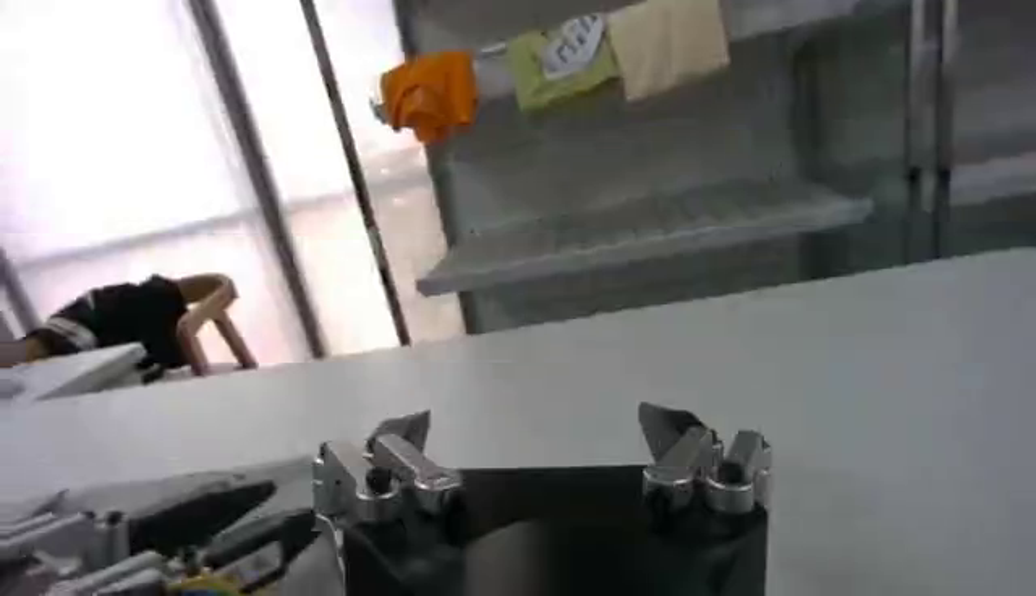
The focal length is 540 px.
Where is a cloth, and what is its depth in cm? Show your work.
Location: (667, 34)
Endpoints: (615, 57), (724, 28)
Apparent size = sqrt((724 - 615)^2 + (57 - 28)^2) = 113 px
Real size: about 19.1 cm
Depth = focal length * real size / apparent size = 540 * 19.1 / 113 = 91.3 cm
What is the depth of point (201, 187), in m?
1.85
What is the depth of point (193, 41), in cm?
168.0
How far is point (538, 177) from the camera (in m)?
1.40
